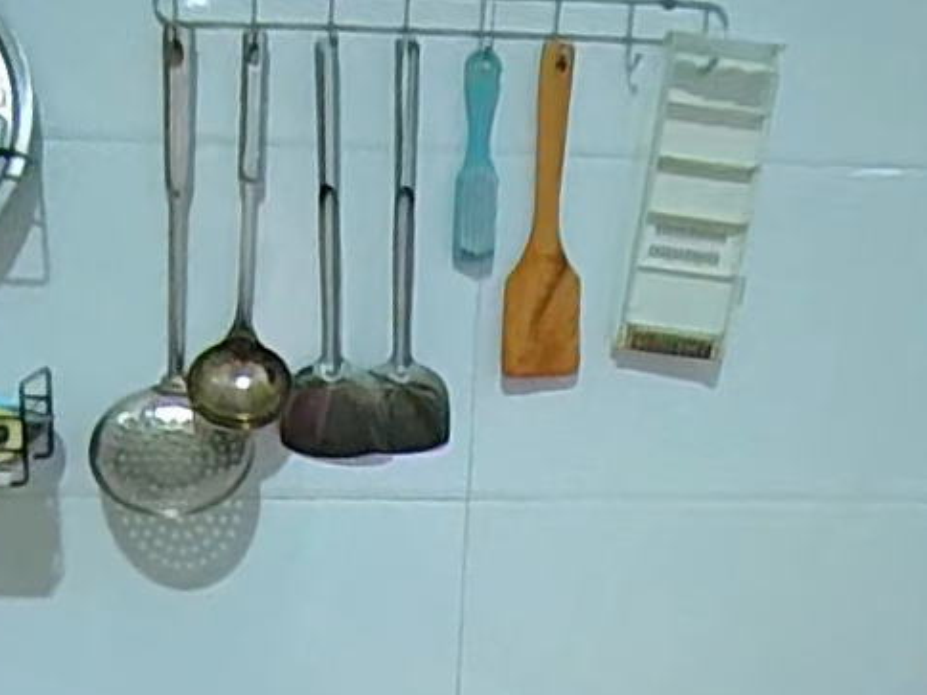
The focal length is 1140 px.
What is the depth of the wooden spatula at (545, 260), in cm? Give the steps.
Edge pixels: (542, 44), (540, 382)
Physical size ≈ 28.3 cm
Apparent size = √((542 - 540)² + (382 - 44)²) = 338 px
Distance = focal length × physical size / apparent size = 1140 × 28.3 / 338 = 95.4 cm
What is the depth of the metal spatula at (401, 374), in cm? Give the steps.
Edge pixels: (396, 42), (430, 450)
Physical size ≈ 34.1 cm
Apparent size = √((430 - 396)² + (450 - 42)²) = 409 px
Distance = focal length × physical size / apparent size = 1140 × 34.1 / 409 = 95.0 cm
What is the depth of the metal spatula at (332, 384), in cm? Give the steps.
Edge pixels: (332, 31), (329, 460)
Physical size ≈ 35.5 cm
Apparent size = √((332 - 329)² + (460 - 31)²) = 429 px
Distance = focal length × physical size / apparent size = 1140 × 35.5 / 429 = 94.3 cm
